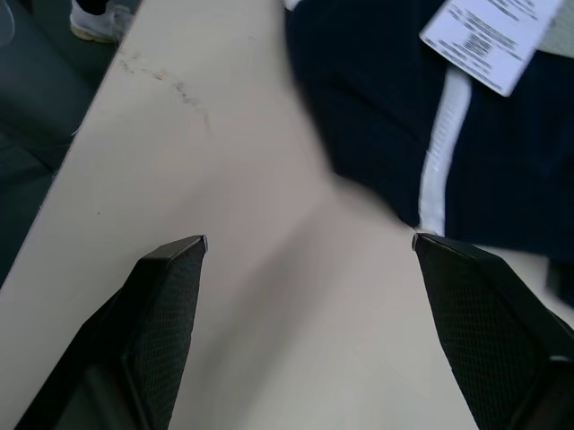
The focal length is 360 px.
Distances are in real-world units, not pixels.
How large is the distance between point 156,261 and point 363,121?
0.14 metres

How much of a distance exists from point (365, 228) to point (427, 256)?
0.08 m

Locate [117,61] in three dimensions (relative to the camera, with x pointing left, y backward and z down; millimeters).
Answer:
(81, -172, -75)

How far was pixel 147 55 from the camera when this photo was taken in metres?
0.17

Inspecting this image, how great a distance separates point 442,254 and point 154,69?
15.8cm

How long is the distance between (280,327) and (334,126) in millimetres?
101

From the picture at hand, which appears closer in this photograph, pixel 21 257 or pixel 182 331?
pixel 182 331

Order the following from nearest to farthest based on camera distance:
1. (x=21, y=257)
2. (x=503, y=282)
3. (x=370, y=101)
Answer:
(x=503, y=282)
(x=21, y=257)
(x=370, y=101)

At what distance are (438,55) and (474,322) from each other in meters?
0.17

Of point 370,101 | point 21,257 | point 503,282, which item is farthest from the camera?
point 370,101

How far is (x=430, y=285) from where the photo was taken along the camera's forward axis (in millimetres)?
92

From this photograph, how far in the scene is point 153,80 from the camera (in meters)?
0.17

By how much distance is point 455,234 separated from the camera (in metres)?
0.18

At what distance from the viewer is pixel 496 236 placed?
18.1 cm

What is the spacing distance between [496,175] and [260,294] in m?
0.14

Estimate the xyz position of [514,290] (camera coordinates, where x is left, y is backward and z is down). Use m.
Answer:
(-0.043, -0.065, 0.014)

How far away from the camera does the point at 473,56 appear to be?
189mm

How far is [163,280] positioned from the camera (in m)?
0.07

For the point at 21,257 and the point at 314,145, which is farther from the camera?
the point at 314,145

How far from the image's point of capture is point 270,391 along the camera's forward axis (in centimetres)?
14.3

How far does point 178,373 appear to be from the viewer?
78mm

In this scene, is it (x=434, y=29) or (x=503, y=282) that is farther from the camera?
(x=434, y=29)

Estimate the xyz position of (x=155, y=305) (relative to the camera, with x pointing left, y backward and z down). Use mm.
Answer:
(23, -65, 17)
